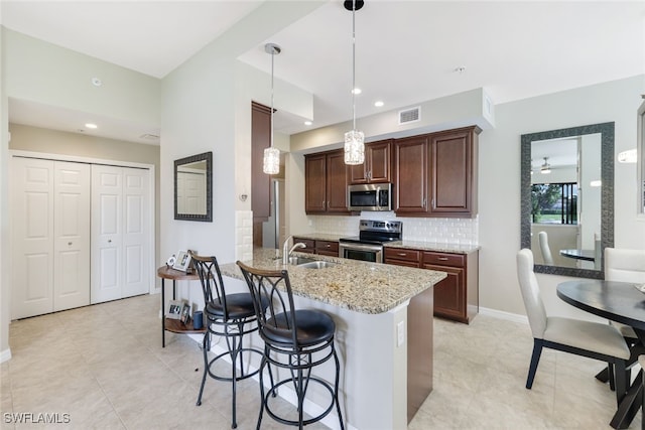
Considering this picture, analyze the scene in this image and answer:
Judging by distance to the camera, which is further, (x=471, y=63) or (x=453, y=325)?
(x=453, y=325)

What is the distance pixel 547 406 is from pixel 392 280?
1.50m

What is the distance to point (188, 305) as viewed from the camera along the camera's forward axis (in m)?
3.24

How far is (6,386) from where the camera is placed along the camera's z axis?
235 cm

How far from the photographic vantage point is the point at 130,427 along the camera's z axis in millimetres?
1907

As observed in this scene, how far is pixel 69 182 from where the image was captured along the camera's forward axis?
411cm

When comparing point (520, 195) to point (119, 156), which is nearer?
point (520, 195)

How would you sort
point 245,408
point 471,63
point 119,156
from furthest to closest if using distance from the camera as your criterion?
point 119,156, point 471,63, point 245,408

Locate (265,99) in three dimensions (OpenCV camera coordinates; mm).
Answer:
(-578, -1176, 2934)

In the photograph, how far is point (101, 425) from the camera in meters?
1.93

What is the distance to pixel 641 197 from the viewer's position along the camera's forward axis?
208cm

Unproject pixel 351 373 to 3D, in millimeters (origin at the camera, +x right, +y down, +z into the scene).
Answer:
(181, 998, 1823)

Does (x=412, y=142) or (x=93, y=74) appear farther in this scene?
(x=412, y=142)

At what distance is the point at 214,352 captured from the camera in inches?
114

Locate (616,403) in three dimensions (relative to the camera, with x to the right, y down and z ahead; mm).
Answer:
(2140, 1373, 2105)

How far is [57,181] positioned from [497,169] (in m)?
5.97

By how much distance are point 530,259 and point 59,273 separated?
566 cm

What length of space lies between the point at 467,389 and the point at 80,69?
4.85 metres

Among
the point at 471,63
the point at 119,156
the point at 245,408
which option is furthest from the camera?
the point at 119,156

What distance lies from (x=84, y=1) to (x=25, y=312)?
12.7 feet

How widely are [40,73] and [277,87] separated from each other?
236 cm

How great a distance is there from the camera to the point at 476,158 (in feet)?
12.6

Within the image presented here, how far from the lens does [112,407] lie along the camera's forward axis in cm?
210
